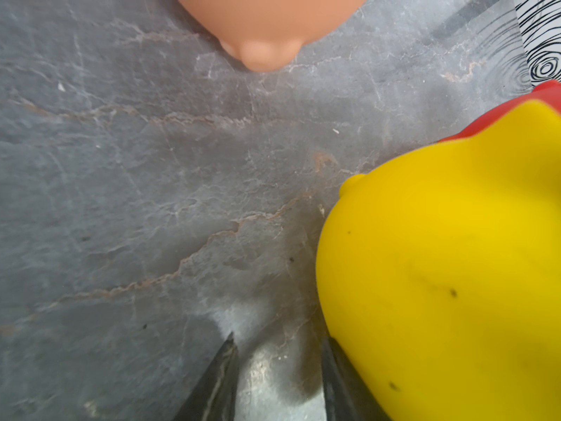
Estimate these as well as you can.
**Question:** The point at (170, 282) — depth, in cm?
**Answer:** Roughly 9.3 centimetres from the viewpoint.

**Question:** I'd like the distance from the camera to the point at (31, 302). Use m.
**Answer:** About 0.072 metres.

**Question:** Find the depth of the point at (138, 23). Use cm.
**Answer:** Roughly 10.0 centimetres from the viewpoint.

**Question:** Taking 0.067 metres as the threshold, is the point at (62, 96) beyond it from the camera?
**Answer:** yep

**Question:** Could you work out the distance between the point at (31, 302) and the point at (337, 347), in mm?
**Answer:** Around 100 millimetres.

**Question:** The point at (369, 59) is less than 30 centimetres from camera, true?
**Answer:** yep

